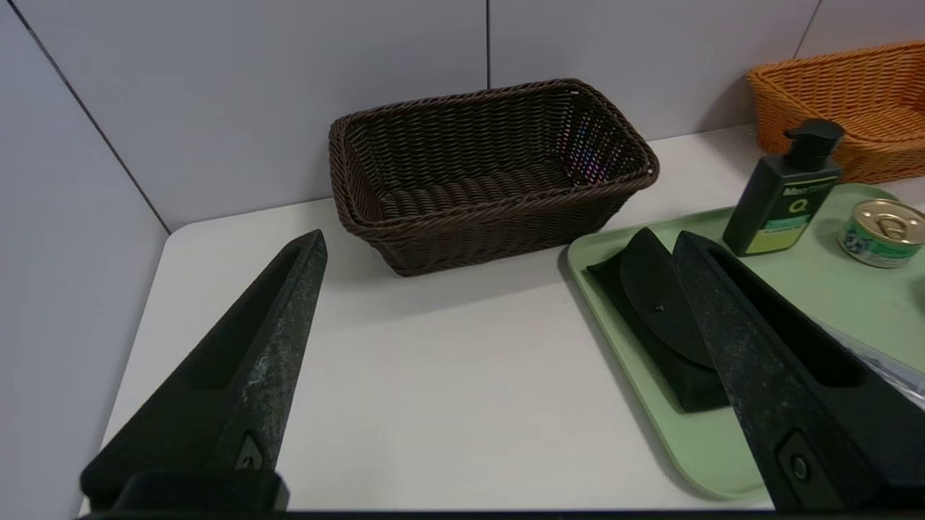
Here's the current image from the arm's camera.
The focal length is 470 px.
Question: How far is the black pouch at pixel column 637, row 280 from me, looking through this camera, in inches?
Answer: 16.3 in

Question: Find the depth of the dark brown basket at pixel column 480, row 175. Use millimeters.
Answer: 576 mm

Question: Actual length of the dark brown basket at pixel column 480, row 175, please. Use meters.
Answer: 0.295 m

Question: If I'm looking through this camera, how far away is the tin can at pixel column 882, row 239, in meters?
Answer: 0.431 m

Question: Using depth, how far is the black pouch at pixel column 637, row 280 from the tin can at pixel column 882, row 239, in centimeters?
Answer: 23.9 cm

